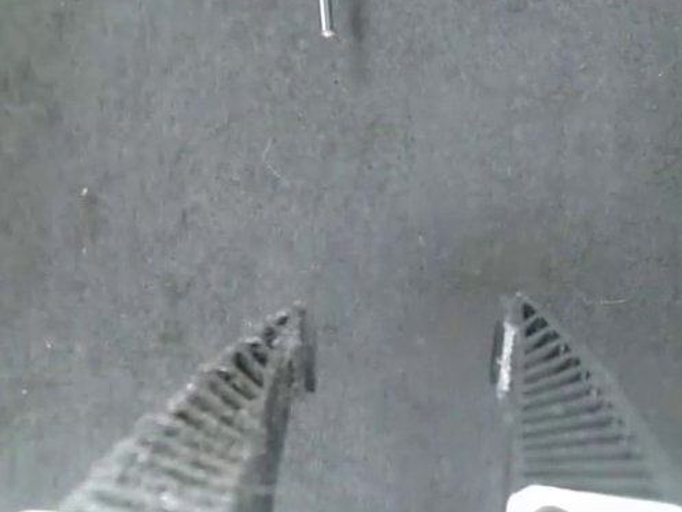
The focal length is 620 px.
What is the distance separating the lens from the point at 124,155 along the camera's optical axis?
173 mm

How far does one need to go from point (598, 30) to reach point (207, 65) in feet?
0.365

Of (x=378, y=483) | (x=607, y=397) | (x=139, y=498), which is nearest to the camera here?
(x=139, y=498)

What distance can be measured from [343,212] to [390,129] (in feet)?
0.087

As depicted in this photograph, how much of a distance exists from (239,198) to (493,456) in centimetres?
9.9

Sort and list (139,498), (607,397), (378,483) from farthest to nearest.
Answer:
(378,483)
(607,397)
(139,498)

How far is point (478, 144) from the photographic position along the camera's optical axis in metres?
0.174

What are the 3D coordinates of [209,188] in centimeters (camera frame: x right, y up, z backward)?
(-3.6, 1.9, -17.3)

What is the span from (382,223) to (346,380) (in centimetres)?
4.4

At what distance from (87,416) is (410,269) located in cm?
9.6

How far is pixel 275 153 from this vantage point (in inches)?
6.81

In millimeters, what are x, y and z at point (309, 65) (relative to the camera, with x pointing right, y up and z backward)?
(-9, 53, -174)

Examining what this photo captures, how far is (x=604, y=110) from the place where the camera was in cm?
17.4

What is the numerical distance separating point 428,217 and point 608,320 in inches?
2.28

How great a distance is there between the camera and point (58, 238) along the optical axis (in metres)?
0.173

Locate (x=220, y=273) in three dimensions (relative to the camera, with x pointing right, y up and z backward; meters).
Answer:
(-0.033, -0.005, -0.172)

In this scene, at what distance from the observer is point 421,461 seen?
0.561 ft

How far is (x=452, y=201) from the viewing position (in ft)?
0.568

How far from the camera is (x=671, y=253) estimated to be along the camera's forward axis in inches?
6.82

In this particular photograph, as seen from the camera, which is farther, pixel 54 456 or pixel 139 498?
pixel 54 456

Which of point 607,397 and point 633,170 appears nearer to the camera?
point 607,397

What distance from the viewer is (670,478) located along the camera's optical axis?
86 mm

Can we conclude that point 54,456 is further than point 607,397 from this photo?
Yes
